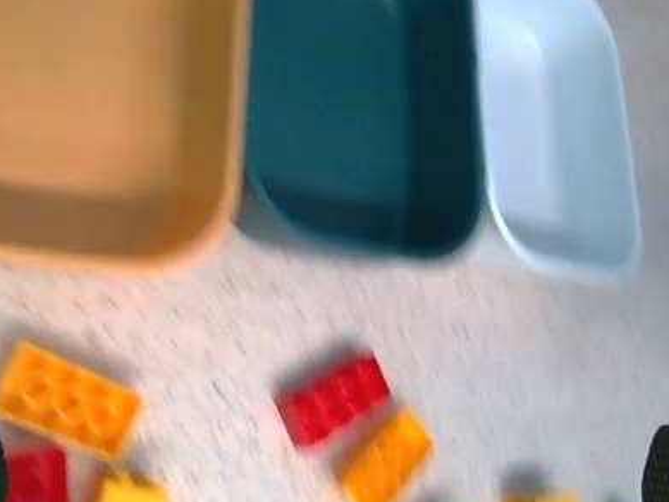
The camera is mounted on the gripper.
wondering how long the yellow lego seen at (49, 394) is The estimated length of the yellow lego seen at (49, 394) is 6.1 cm.
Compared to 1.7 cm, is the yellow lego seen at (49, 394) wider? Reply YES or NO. YES
